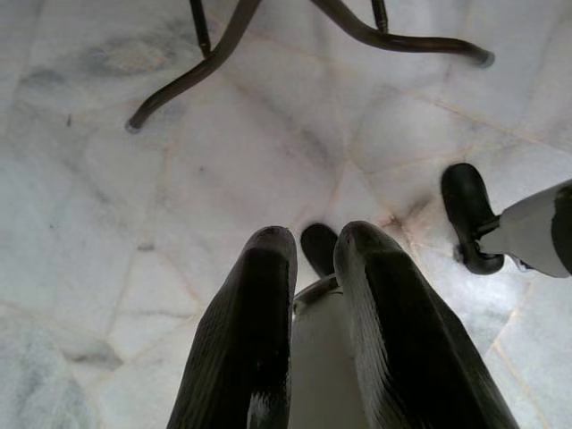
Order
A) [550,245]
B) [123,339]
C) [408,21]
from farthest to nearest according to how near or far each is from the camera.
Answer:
[123,339]
[408,21]
[550,245]

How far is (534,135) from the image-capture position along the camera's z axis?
24.24 inches

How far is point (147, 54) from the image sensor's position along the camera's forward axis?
0.672 metres

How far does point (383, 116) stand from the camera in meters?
0.635

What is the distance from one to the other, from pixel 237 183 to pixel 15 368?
0.577 m

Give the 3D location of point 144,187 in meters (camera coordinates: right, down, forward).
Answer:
(-0.274, -0.051, 0.687)

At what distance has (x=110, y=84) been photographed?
68.1 cm

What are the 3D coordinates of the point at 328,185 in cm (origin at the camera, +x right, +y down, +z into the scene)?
(7.1, -5.1, 65.1)

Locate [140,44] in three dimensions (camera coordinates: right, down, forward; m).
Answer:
(-0.277, -0.317, 0.673)

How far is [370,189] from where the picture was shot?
64.3cm

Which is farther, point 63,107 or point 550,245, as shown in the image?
point 63,107

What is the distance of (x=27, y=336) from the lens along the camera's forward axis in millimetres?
711

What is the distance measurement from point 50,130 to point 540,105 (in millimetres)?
895

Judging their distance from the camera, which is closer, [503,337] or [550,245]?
[550,245]

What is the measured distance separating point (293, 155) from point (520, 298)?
0.469 m

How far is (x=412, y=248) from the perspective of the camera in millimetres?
638

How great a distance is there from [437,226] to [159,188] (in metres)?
0.513

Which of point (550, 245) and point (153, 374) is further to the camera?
point (153, 374)

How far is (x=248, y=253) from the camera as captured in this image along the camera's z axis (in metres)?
0.079

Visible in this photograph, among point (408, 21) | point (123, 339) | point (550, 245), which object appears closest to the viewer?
point (550, 245)

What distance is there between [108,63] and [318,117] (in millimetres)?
410

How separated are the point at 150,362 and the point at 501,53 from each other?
33.27 inches

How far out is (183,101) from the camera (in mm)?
671
